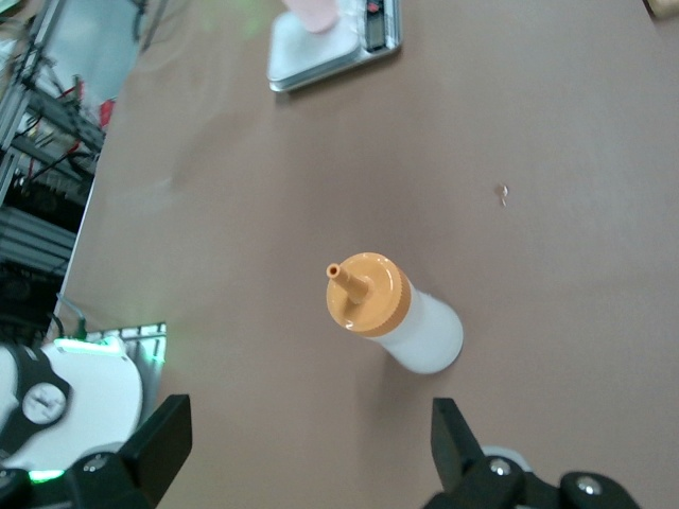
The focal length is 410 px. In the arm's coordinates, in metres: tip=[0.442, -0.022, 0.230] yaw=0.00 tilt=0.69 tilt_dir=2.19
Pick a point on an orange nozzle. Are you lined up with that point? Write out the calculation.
Orange nozzle: pixel (357, 286)
Going straight down, the gripper lands at: (446, 423)
Gap right in the image ≈ -0.007 m
Gap up in the image ≈ 0.072 m
Image right, in the arm's axes = (cos(yaw), sin(yaw)) = (cos(0.00), sin(0.00)) = (1.000, 0.000)
Image up, in the arm's axes = (-sin(yaw), cos(yaw)) = (0.000, 1.000)
Move = gap right · image right + gap up · image up = -0.007 · (1.000, 0.000) + 0.072 · (0.000, 1.000) = (-0.007, 0.072) m
New position = tip + move = (0.442, -0.022) + (-0.007, 0.072) = (0.435, 0.050) m
Distance to move = √((-0.007)² + 0.072²) = 0.072 m
Lined up (within 0.02 m)? 0.072 ≥ 0.02, so no
